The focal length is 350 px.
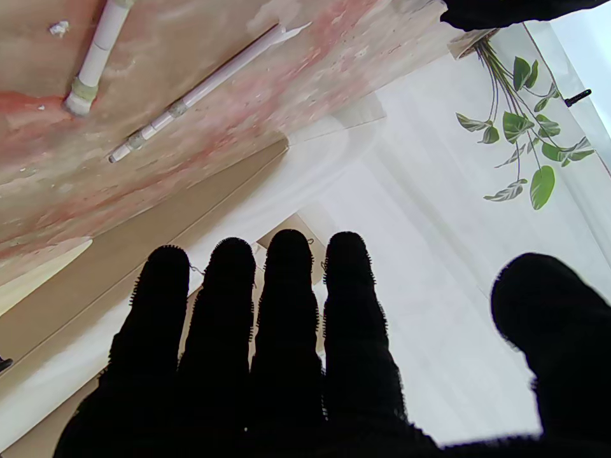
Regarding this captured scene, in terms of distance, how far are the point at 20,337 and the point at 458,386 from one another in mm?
734

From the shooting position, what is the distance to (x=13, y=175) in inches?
8.07

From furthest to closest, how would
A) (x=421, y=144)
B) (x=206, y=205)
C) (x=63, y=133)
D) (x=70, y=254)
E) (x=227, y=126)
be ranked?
(x=421, y=144) → (x=206, y=205) → (x=70, y=254) → (x=227, y=126) → (x=63, y=133)

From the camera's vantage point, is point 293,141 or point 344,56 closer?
point 344,56

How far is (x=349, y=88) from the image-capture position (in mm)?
559

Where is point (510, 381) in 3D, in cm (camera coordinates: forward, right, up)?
(75.5, 42.8, -32.1)

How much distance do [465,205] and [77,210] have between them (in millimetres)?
756

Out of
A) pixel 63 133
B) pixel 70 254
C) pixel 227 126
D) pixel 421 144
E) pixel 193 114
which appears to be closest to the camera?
pixel 63 133

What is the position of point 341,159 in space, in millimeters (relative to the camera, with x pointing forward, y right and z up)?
(706, 71, 140)

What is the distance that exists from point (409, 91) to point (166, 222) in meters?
0.609

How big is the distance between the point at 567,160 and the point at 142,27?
1.119m

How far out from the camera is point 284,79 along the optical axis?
1.118ft

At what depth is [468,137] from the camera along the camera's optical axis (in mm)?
843

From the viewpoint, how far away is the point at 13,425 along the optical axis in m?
0.387

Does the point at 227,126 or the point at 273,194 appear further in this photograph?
the point at 273,194

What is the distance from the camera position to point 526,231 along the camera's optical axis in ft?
2.842

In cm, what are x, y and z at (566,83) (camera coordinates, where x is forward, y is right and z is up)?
(99.1, 71.7, 40.2)

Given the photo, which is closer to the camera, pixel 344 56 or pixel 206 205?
pixel 344 56

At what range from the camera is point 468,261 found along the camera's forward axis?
0.779 meters

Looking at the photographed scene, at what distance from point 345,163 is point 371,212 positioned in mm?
111

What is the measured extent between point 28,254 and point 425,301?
0.657 metres

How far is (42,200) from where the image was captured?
10.50 inches

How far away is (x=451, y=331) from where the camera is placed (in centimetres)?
72.1
